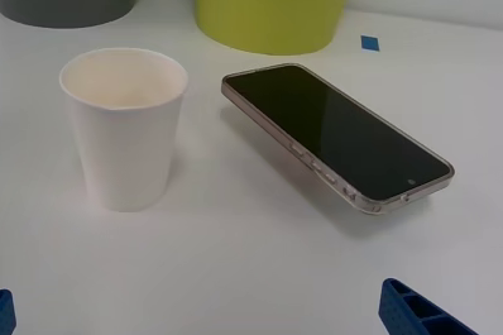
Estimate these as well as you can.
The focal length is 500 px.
Q1. Express, in the camera's frame, the shift needed to bring the phone located at x=367, y=161 to the location of the small white paper cup located at x=124, y=119: left/right, up/down, forward/back. Give it in centimetres. A rough figure will do.
A1. 14 cm to the left, 2 cm up and 5 cm back.

Q2. Assess: is the small white paper cup located at x=124, y=119 narrow enough for a finger spread of 9 cm?
A2. Yes.

